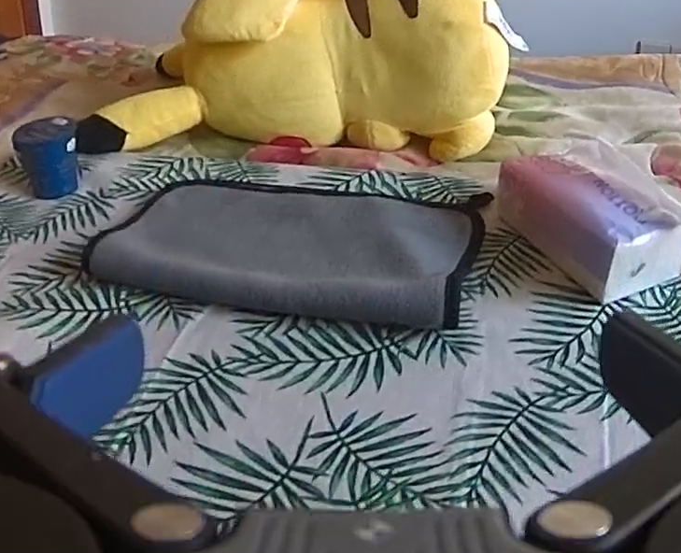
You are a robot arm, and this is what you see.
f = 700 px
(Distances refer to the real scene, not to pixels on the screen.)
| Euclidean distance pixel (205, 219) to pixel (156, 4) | 1523 millimetres |
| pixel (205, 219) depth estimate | 594 millimetres |
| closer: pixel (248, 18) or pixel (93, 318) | pixel (93, 318) |
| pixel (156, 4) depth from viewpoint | 1860 millimetres |
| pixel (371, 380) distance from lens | 439 millimetres |
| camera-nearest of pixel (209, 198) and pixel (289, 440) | pixel (289, 440) |
